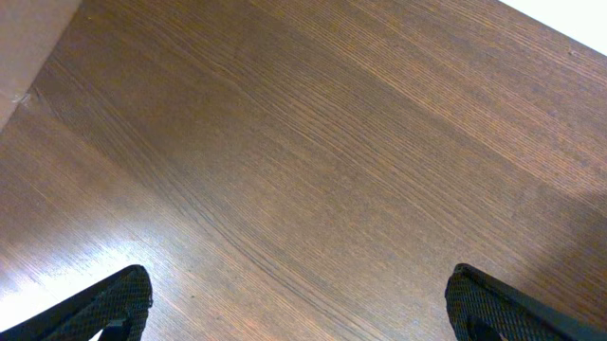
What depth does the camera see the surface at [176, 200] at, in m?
0.391
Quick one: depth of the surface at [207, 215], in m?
0.385
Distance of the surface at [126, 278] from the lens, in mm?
83
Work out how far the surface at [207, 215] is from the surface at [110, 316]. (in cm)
31.8
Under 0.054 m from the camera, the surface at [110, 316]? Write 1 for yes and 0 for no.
0
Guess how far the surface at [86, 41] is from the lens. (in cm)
42.3
